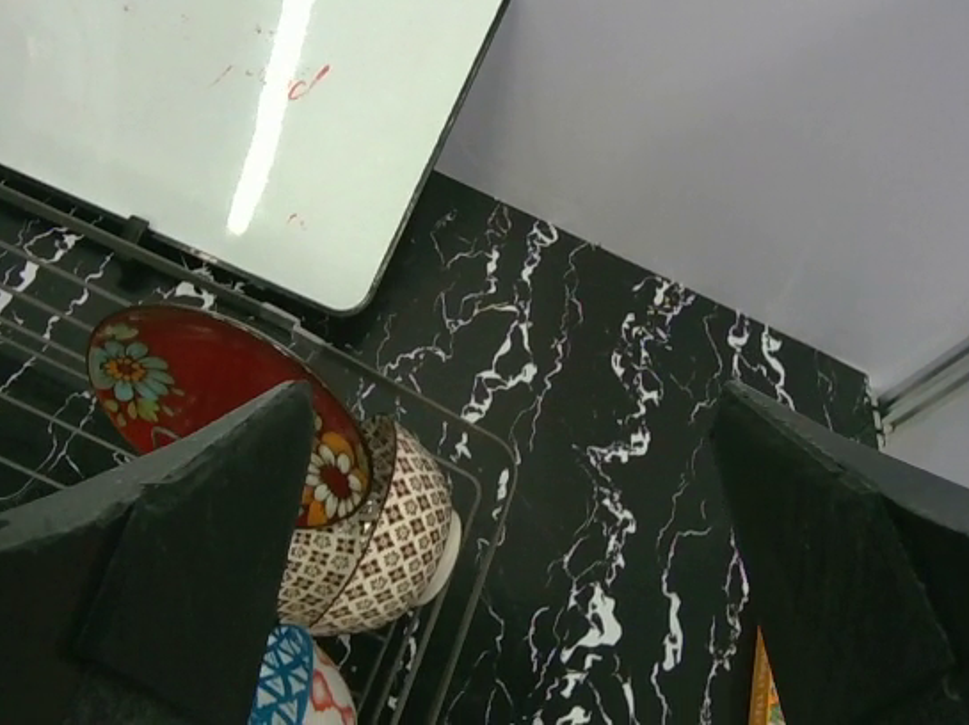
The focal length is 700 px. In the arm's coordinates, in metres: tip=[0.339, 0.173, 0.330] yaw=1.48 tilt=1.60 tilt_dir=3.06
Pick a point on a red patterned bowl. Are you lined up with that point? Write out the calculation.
Red patterned bowl: at (171, 368)
Where the gripper would land if lowered vertically: (320, 711)
Offset right in the picture ≈ -0.111 m
Offset up in the picture ≈ 0.129 m
Picture right, in the arm's axes = (cos(yaw), sin(yaw)) = (cos(1.48), sin(1.48)) = (0.091, 0.996)
Picture up, in the arm's axes = (-sin(yaw), cos(yaw)) = (-0.996, 0.091)
Move = offset right × picture right + offset up × picture up = -0.111 × (0.091, 0.996) + 0.129 × (-0.996, 0.091) = (-0.139, -0.099) m
Target = tip + move = (0.339, 0.173) + (-0.139, -0.099) = (0.200, 0.074) m
Distance to move = √((-0.139)² + (-0.099)²) = 0.171 m
Lined up (within 0.02 m)? 0.171 ≥ 0.02, so no
